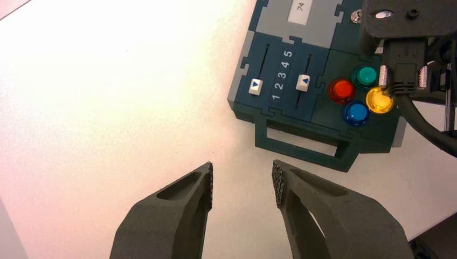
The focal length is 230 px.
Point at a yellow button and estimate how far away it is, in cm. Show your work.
Location: (380, 102)
Edges: (368, 92), (389, 111)
Apparent size = sqrt((389 - 368)^2 + (111 - 92)^2) = 28 px
True size ≈ 3.3 cm
Depth = focal length * true size / apparent size = 230 * 3.3 / 28 = 27.1 cm
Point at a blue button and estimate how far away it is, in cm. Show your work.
Location: (356, 113)
Edges: (343, 113), (368, 113)
Apparent size = 368 - 343 = 25 px
True size ≈ 2.8 cm
Depth = focal length * true size / apparent size = 230 * 2.8 / 25 = 25.8 cm
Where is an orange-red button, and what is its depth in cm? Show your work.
Location: (341, 89)
Edges: (341, 79), (341, 102)
Apparent size = 102 - 79 = 23 px
True size ≈ 2.9 cm
Depth = focal length * true size / apparent size = 230 * 2.9 / 23 = 29.0 cm
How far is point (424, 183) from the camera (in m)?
0.346
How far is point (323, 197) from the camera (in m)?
0.086
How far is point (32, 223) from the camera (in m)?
0.405
